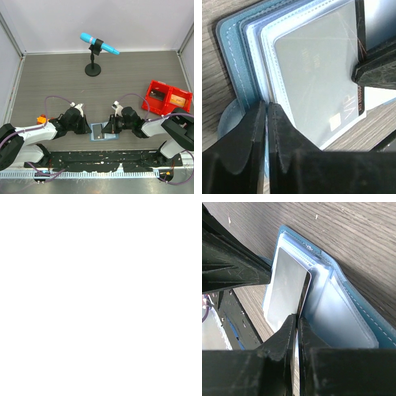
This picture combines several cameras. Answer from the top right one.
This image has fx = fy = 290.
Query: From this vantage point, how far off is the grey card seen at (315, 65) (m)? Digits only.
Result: 0.151
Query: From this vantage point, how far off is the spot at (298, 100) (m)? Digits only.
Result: 0.155
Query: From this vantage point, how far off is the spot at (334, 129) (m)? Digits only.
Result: 0.185
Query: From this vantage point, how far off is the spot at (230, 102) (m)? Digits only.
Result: 0.143
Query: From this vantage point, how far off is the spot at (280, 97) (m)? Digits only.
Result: 0.146
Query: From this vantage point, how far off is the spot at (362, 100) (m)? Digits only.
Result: 0.190
